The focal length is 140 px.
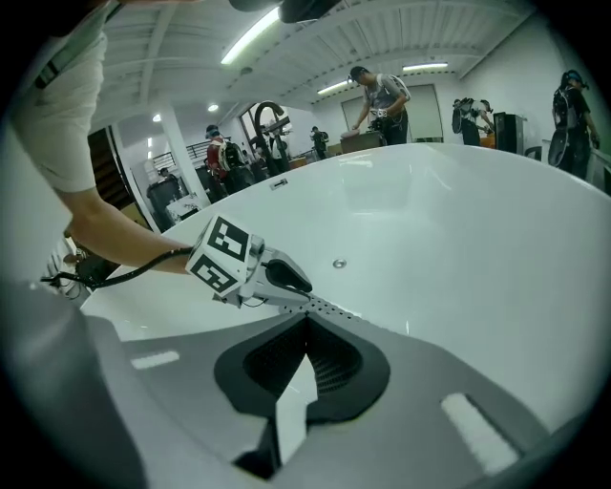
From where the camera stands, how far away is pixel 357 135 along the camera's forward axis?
1.381 meters

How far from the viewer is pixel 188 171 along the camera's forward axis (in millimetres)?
1816

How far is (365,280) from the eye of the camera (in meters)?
0.568

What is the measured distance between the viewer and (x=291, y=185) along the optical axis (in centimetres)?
66.9

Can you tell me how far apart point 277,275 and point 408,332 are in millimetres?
430

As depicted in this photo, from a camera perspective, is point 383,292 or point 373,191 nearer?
point 383,292

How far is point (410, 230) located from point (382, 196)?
35.7 cm

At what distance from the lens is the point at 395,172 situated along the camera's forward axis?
832 millimetres

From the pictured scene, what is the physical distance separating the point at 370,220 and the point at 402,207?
25.6 cm

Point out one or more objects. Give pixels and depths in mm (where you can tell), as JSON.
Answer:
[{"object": "mat", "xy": [335, 308]}, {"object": "small round metal button", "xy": [339, 263], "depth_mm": 699}]

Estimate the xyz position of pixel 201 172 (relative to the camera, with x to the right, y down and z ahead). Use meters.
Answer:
(-2.107, -1.386, 2.285)

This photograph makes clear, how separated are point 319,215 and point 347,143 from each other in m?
1.263

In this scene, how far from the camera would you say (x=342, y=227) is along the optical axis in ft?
3.123

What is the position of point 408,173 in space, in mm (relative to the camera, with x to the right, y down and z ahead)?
(661, -461, 790)

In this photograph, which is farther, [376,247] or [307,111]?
[307,111]

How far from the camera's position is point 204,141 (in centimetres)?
604.7

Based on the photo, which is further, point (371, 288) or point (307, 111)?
point (307, 111)

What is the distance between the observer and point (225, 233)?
0.177m
